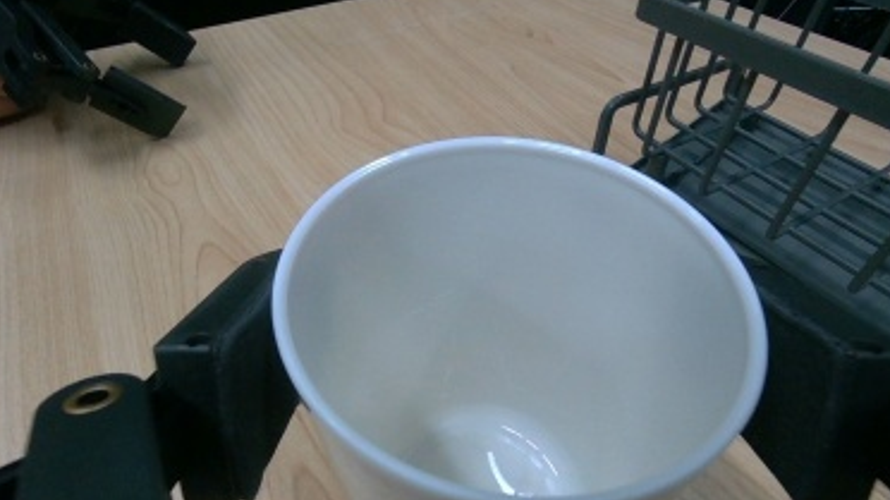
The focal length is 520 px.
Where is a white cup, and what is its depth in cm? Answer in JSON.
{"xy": [520, 321], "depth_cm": 12.1}
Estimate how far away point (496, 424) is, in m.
0.142
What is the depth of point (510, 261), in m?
0.110
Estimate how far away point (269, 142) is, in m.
0.291
